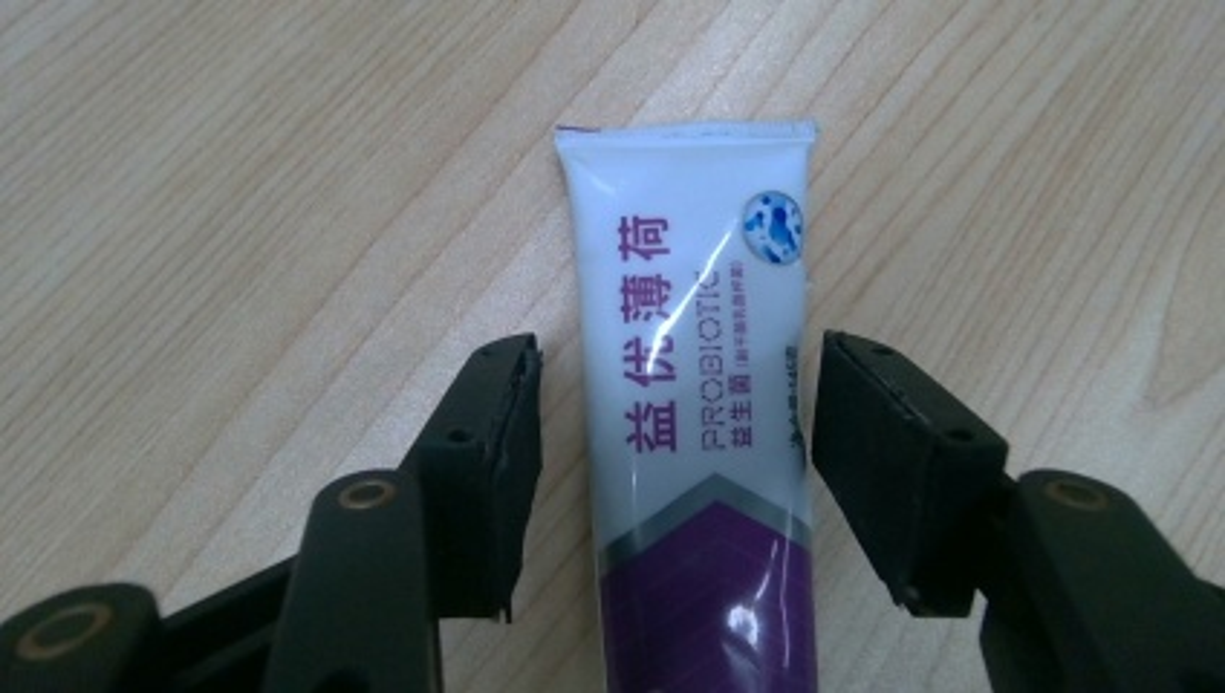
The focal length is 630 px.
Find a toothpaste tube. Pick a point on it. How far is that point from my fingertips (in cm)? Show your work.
Where the fingertips would meet: at (666, 388), depth ≈ 11.4 cm
Toothpaste tube: at (686, 192), depth ≈ 10.4 cm
Ahead = object depth - fingertip depth = 10.4 - 11.4 = -1.0 cm
Right of the fingertips ≈ 0.3 cm
Down from the fingertips ≈ -3.3 cm
Distance = √(ahead² + right² + down²) = √((-1.0)² + 0.3² + (-3.3)²) = 3.5 cm
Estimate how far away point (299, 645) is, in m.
0.05
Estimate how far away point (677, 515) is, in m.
0.10
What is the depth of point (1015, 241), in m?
0.12
